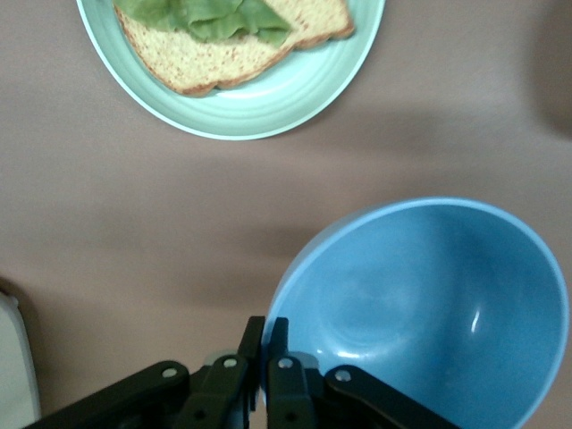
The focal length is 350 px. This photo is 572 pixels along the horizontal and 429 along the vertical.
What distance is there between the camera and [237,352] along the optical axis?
0.426ft

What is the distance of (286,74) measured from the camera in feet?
0.833

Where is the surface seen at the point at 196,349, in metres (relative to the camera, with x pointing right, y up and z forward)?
(-0.090, -0.128, 0.337)

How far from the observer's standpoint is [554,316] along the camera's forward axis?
139 mm

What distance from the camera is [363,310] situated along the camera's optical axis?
190 millimetres

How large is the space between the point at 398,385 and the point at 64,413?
0.155 m

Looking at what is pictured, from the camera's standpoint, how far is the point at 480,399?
15.8 centimetres

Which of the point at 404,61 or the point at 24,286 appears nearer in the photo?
the point at 404,61

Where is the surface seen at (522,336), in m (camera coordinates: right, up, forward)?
(0.104, -0.052, 0.152)

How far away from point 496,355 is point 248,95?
8.85 inches

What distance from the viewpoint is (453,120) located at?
10.59 inches

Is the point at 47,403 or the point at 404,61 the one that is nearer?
the point at 404,61

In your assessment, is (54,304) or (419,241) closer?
(419,241)

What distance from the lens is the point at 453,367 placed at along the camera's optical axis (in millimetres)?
174

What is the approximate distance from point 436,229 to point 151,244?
0.237 meters

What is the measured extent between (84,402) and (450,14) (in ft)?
0.993

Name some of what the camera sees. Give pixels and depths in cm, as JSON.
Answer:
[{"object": "blue bowl", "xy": [429, 314], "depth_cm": 18.5}]

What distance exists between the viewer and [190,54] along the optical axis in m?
0.234
